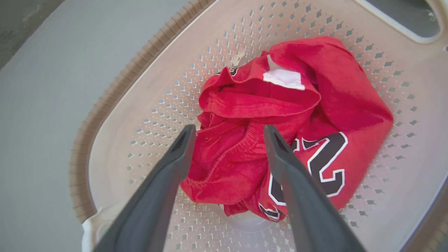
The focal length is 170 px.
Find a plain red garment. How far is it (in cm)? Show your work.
Location: (238, 153)
Endpoints: (202, 110), (380, 147)
Span in the image = sqrt((380 - 202)**2 + (147 - 110)**2) = 182 px
Physical span ~ 19.8 cm
Distance from the camera = focal length * physical span / span in the image = 170 * 19.8 / 182 = 18.5 cm
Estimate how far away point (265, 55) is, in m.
0.202
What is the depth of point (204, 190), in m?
0.192
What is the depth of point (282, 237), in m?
0.194
